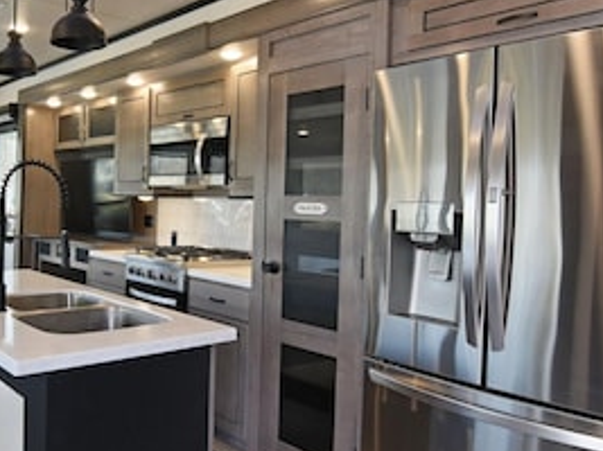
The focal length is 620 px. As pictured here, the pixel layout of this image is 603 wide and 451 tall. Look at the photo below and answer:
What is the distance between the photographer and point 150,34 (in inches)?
162

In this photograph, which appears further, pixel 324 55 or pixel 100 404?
pixel 324 55

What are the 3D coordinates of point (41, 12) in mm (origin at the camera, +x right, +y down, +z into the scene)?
(-1695, -1408, 3745)

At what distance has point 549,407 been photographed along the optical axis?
2.22m

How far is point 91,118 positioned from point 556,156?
3.78 m

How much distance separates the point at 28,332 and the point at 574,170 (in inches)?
70.1

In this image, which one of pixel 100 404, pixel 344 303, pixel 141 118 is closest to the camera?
pixel 100 404

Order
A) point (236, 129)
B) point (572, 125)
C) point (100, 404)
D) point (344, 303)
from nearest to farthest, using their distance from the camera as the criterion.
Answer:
point (100, 404) < point (572, 125) < point (344, 303) < point (236, 129)

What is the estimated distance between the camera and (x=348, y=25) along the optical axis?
285cm

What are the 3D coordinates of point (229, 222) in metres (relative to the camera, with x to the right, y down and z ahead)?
(-0.53, -0.02, 4.32)

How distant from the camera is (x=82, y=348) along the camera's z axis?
170 centimetres

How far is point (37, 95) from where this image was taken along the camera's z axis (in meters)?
5.19

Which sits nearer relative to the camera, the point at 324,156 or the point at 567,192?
the point at 567,192

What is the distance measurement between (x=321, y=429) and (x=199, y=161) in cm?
172

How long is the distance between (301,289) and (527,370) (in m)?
1.08

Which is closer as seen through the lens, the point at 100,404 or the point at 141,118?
the point at 100,404

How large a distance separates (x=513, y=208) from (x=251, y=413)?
168 cm

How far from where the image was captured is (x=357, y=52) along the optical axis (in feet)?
9.25

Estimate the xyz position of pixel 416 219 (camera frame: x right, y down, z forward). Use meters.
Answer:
(0.39, -0.02, 2.48)

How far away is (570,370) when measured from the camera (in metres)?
2.18

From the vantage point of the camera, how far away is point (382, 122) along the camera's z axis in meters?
2.62

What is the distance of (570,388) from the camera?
86.0 inches

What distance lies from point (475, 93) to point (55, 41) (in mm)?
1551
